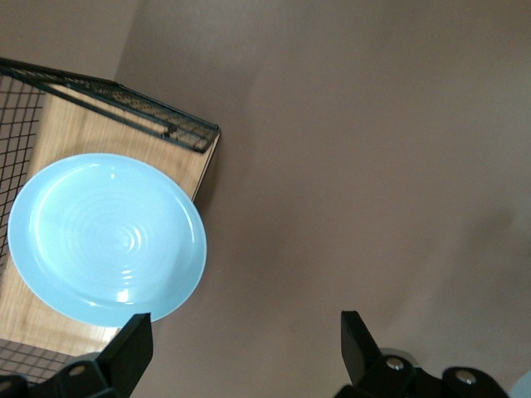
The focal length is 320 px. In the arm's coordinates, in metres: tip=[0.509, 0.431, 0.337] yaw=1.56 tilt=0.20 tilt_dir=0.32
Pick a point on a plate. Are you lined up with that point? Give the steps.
Plate: at (108, 240)
Where the gripper would land: (243, 173)
Offset right in the image ≈ -0.141 m
Offset up in the image ≈ -0.030 m
Image right, in the arm's axes = (cos(yaw), sin(yaw)) = (cos(1.56), sin(1.56)) = (0.011, 1.000)
Image up, in the arm's axes = (-sin(yaw), cos(yaw)) = (-1.000, 0.011)
Move = offset right · image right + offset up · image up = -0.141 · (0.011, 1.000) + (-0.030) · (-1.000, 0.011) = (0.028, -0.141) m
New position = tip + move = (0.509, 0.431) + (0.028, -0.141) = (0.537, 0.290) m
Distance to move = √(0.028² + (-0.141)²) = 0.144 m
Lined up (within 0.02 m)? 0.144 ≥ 0.02, so no
